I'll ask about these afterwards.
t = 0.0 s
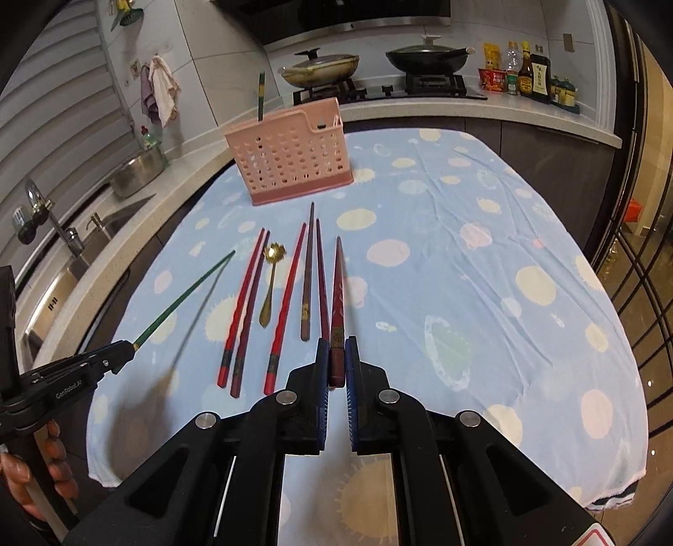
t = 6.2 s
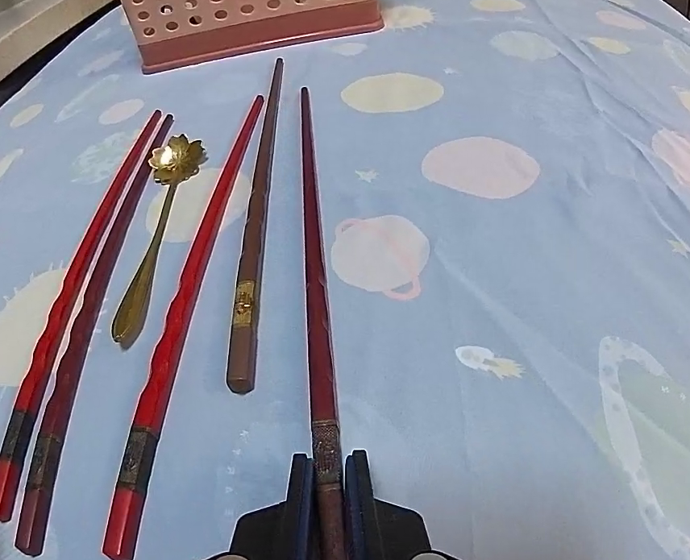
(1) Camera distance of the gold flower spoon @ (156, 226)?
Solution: ~20.2 cm.
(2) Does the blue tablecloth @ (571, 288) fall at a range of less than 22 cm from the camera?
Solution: Yes.
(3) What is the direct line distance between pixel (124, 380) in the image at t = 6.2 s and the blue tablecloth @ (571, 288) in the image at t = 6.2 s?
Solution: ~14.9 cm.
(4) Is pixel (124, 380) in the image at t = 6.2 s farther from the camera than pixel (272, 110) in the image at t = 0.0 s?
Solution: No.
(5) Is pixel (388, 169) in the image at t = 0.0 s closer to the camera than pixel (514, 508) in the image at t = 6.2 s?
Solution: No.
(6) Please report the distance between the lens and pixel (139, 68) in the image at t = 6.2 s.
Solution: ~34.9 cm.
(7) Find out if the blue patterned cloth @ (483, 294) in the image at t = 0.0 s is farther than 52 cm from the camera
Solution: No.
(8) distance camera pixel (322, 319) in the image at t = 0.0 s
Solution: ~24.5 cm.
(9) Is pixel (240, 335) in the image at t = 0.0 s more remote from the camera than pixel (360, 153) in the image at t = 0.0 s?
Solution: No.
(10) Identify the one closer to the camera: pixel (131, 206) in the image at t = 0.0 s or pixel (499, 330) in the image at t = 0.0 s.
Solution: Pixel (499, 330) in the image at t = 0.0 s.
